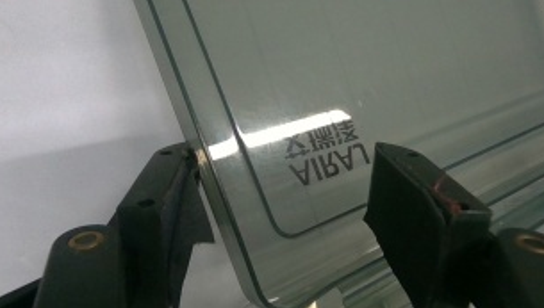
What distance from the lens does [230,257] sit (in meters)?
0.112

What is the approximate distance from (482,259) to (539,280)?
0.012 metres

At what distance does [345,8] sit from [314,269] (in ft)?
0.310

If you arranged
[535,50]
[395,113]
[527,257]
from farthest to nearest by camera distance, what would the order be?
1. [535,50]
2. [395,113]
3. [527,257]

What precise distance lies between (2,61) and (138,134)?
0.125ft

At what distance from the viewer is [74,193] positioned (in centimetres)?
9.7

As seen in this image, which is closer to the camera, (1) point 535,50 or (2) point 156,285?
(2) point 156,285

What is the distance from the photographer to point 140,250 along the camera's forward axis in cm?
7.0

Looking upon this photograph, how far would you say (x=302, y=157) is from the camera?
128 millimetres

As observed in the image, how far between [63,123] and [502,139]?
0.567 ft

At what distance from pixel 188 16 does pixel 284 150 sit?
0.168 feet

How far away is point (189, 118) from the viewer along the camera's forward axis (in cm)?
10.9

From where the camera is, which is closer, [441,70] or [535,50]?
[441,70]

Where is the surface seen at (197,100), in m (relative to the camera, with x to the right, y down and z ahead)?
(-0.022, -0.016, 0.114)

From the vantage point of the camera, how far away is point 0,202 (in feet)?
0.292

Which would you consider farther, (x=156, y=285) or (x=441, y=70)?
(x=441, y=70)

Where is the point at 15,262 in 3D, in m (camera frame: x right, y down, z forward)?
(-0.062, 0.026, 0.089)

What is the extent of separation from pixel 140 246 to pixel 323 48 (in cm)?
9.7

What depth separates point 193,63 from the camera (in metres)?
0.116

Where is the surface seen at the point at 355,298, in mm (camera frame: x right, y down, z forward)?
(18, 32, 87)

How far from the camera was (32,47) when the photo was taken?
0.097 m

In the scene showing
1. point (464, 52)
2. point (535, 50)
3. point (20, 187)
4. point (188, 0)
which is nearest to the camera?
point (20, 187)

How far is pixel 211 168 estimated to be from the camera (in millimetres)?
94
